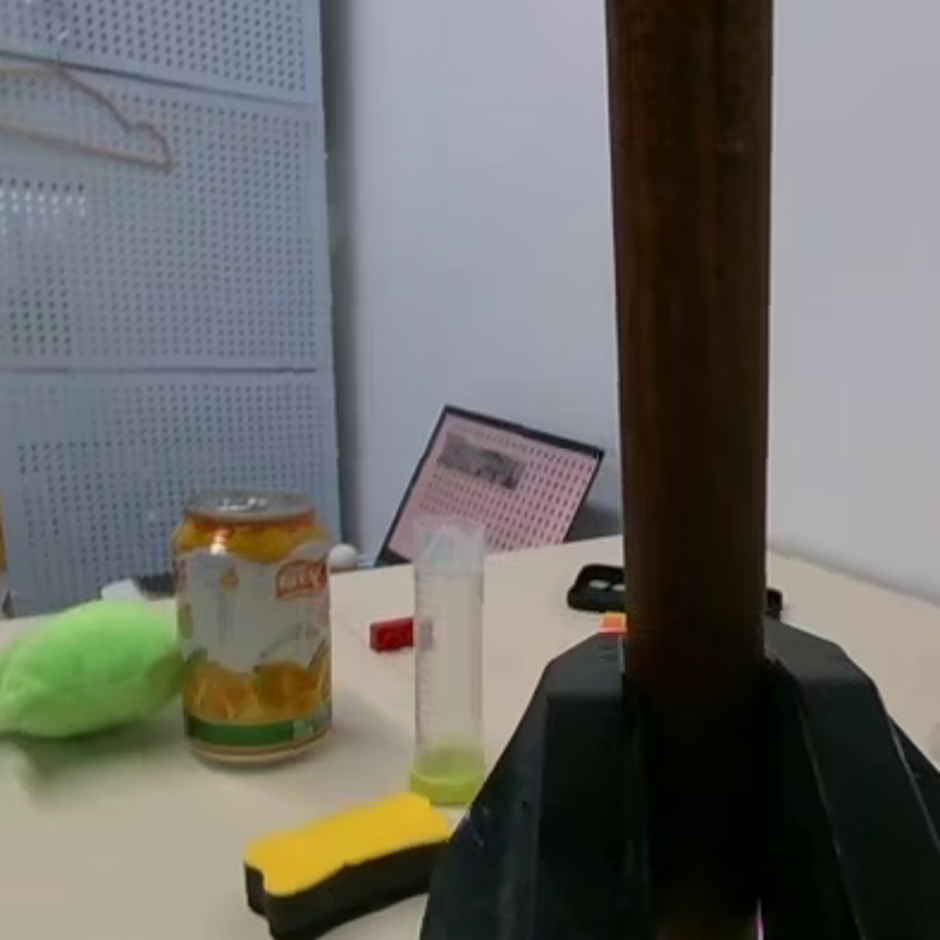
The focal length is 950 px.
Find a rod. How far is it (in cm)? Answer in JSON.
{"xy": [688, 356], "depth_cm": 7.3}
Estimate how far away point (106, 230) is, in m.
1.192
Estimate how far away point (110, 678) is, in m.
0.400
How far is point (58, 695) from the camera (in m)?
0.390
